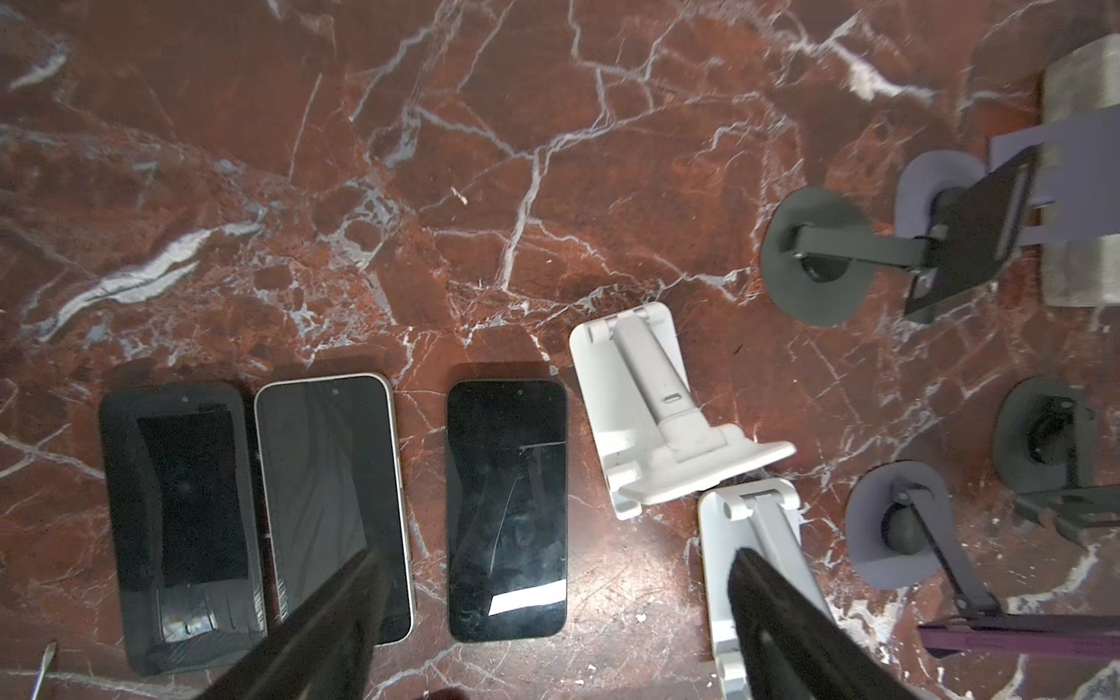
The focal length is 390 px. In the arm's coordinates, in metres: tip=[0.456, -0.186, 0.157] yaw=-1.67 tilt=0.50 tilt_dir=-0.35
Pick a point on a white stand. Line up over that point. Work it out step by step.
White stand: at (667, 455)
Spot straight below the gripper: (526, 442)
Gap right in the image ≈ 0.054 m
Gap up in the image ≈ 0.008 m, ignoring height (the point only appears below the landing spot because of the viewpoint)
Image right, in the arm's axes = (cos(yaw), sin(yaw)) = (cos(-1.67), sin(-1.67)) = (-0.099, -0.995)
Image up, in the arm's axes = (-sin(yaw), cos(yaw)) = (0.995, -0.099)
Move = gap right × image right + gap up × image up = 0.054 × (-0.099, -0.995) + 0.008 × (0.995, -0.099) = (0.003, -0.055) m
Target = tip + move = (0.456, -0.186) + (0.003, -0.055) = (0.459, -0.241) m
Length of the move = √(0.003² + (-0.055)²) = 0.055 m
Lined up before the move (within 0.02 m)? 0.055 ≥ 0.02, so no
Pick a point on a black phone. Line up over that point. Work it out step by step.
Black phone: at (172, 429)
Spot straight below the gripper: (526, 442)
Gap right in the image ≈ -0.187 m
Gap up in the image ≈ 0.013 m
Image right, in the arm's axes = (cos(yaw), sin(yaw)) = (cos(-1.67), sin(-1.67)) = (-0.099, -0.995)
Image up, in the arm's axes = (-sin(yaw), cos(yaw)) = (0.995, -0.099)
Move = gap right × image right + gap up × image up = -0.187 × (-0.099, -0.995) + 0.013 × (0.995, -0.099) = (0.031, 0.185) m
Target = tip + move = (0.456, -0.186) + (0.031, 0.185) = (0.487, -0.001) m
Length of the move = √(0.031² + 0.185²) = 0.188 m
Lined up before the move (within 0.02 m)? 0.188 ≥ 0.02, so no
